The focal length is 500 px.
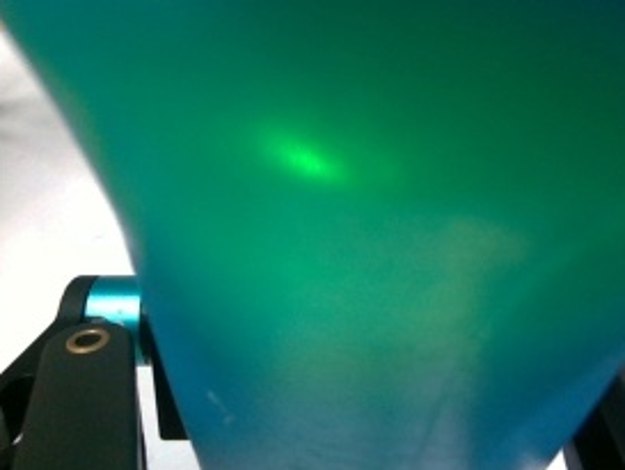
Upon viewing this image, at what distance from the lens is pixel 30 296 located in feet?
0.815

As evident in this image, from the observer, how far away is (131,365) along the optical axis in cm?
7.0

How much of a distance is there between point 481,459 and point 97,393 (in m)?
0.052

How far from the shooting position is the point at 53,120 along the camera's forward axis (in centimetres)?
34.1

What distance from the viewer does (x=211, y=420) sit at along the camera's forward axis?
0.238 feet

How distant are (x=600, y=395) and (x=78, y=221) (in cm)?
27.8

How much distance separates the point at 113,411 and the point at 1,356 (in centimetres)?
20.8

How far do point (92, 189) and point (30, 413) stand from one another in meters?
0.267

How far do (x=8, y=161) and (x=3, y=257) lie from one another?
0.084 m

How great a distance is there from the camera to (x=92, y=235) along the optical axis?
0.911ft

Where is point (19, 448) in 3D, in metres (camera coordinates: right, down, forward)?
(-0.033, 0.024, 0.055)

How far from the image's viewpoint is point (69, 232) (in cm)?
27.7

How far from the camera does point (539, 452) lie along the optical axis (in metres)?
0.074

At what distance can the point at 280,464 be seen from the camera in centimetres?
7.2

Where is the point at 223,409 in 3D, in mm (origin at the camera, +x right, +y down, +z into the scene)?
(-13, 24, 69)

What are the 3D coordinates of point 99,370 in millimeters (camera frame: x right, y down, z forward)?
(-30, 19, 68)

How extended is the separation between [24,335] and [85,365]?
0.658 feet

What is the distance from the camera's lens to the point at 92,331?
7.6 cm
